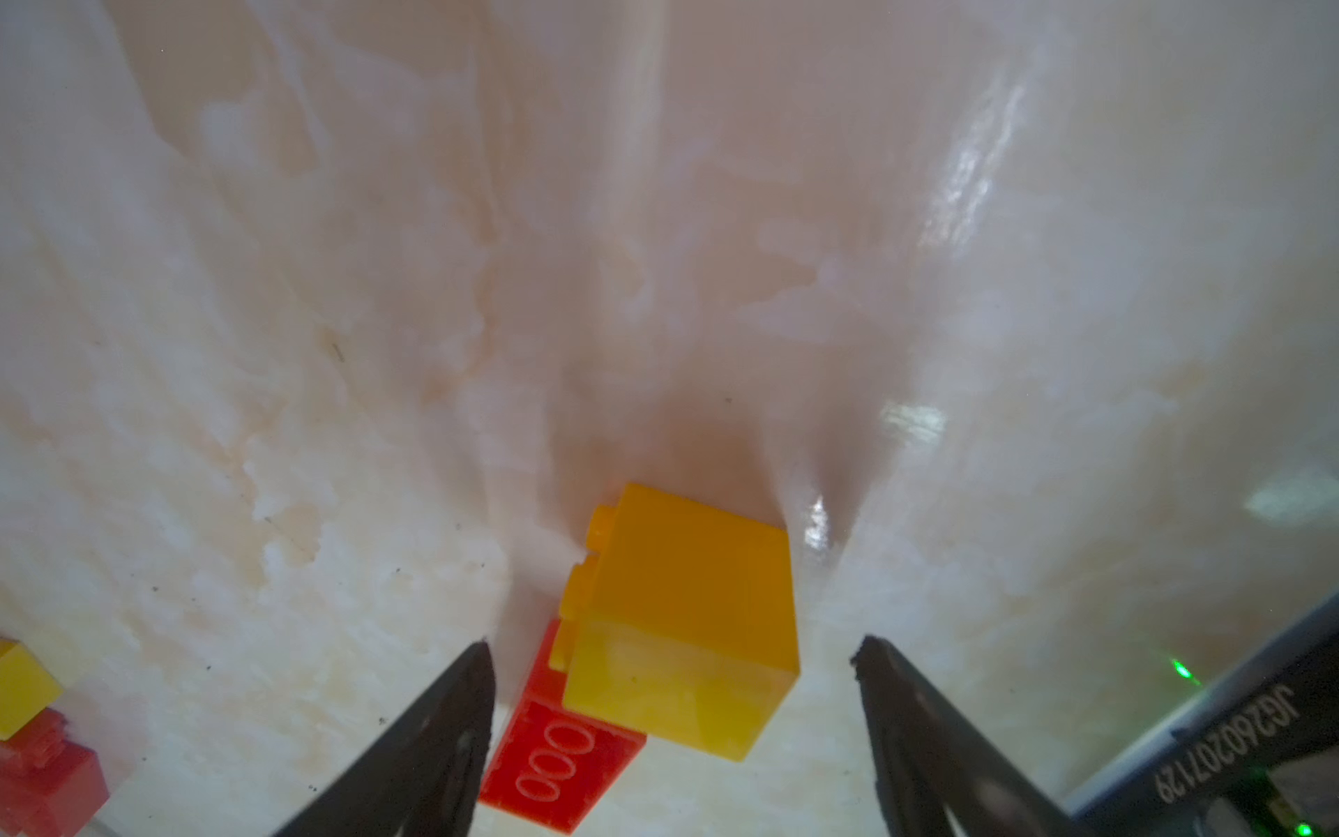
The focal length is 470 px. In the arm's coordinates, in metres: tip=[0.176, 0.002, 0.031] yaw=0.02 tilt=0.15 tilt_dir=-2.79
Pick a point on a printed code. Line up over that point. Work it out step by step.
Printed code: at (1224, 755)
Spot straight below the gripper: (673, 675)
Gap right in the image ≈ 0.129 m
Gap up in the image ≈ -0.031 m
Image right, in the arm's axes = (cos(yaw), sin(yaw)) = (cos(0.02), sin(0.02)) = (1.000, 0.020)
Image up, in the arm's axes = (-sin(yaw), cos(yaw)) = (-0.020, 1.000)
Move = gap right · image right + gap up · image up = 0.129 · (1.000, 0.020) + (-0.031) · (-0.020, 1.000) = (0.130, -0.028) m
Target = tip + move = (0.176, 0.002) + (0.130, -0.028) = (0.306, -0.026) m
Distance to move = √(0.130² + (-0.028)²) = 0.133 m
Lined up already (within 0.02 m)? 0.133 ≥ 0.02, so no
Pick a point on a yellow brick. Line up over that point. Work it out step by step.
Yellow brick: at (689, 617)
Spot straight below the gripper: (673, 675)
Gap right in the image ≈ 0.003 m
Gap up in the image ≈ 0.021 m
Image right, in the arm's axes = (cos(yaw), sin(yaw)) = (cos(0.02), sin(0.02)) = (1.000, 0.020)
Image up, in the arm's axes = (-sin(yaw), cos(yaw)) = (-0.020, 1.000)
Move = gap right · image right + gap up · image up = 0.003 · (1.000, 0.020) + 0.021 · (-0.020, 1.000) = (0.003, 0.021) m
Target = tip + move = (0.176, 0.002) + (0.003, 0.021) = (0.179, 0.023) m
Distance to move = √(0.003² + 0.021²) = 0.021 m
Lined up already (within 0.02 m)? 0.021 ≥ 0.02, so no
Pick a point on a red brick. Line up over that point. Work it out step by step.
Red brick: at (558, 755)
Spot straight below the gripper: (673, 675)
Gap right in the image ≈ -0.031 m
Gap up in the image ≈ -0.043 m
Image right, in the arm's axes = (cos(yaw), sin(yaw)) = (cos(0.02), sin(0.02)) = (1.000, 0.020)
Image up, in the arm's axes = (-sin(yaw), cos(yaw)) = (-0.020, 1.000)
Move = gap right · image right + gap up · image up = -0.031 · (1.000, 0.020) + (-0.043) · (-0.020, 1.000) = (-0.030, -0.044) m
Target = tip + move = (0.176, 0.002) + (-0.030, -0.044) = (0.146, -0.042) m
Distance to move = √((-0.030)² + (-0.044)²) = 0.053 m
Lined up already (within 0.02 m)? 0.053 ≥ 0.02, so no
